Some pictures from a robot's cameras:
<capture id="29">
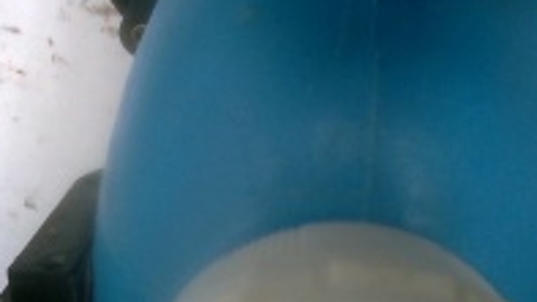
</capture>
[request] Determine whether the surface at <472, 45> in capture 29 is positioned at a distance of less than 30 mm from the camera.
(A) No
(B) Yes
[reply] (A)
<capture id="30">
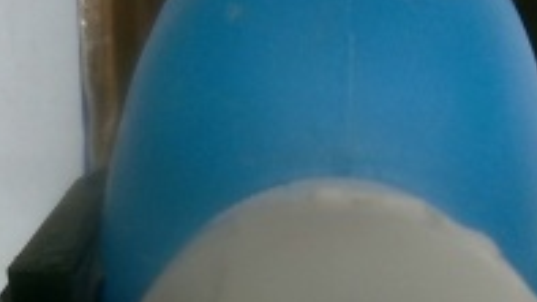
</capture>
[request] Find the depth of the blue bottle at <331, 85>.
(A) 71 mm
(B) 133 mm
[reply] (A)
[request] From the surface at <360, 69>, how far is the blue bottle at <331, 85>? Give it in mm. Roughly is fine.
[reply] 4 mm
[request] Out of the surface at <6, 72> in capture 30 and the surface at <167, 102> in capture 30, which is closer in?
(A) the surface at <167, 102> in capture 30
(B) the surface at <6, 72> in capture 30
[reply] (A)
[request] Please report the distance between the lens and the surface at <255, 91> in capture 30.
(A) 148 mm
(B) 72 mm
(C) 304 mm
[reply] (B)
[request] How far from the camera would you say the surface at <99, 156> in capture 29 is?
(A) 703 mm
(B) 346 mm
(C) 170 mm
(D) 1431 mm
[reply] (B)
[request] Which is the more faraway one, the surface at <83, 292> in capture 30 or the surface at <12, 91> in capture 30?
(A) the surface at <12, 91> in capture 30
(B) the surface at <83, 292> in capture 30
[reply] (A)
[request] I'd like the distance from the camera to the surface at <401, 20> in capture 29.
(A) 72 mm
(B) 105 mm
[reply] (A)
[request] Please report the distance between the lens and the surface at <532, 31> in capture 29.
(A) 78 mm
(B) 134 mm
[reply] (A)
